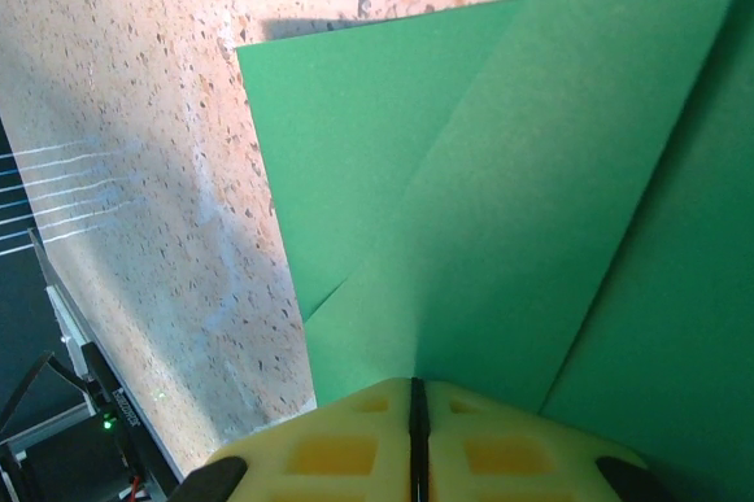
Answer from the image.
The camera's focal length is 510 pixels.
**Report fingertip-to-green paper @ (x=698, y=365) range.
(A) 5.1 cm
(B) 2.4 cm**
(A)

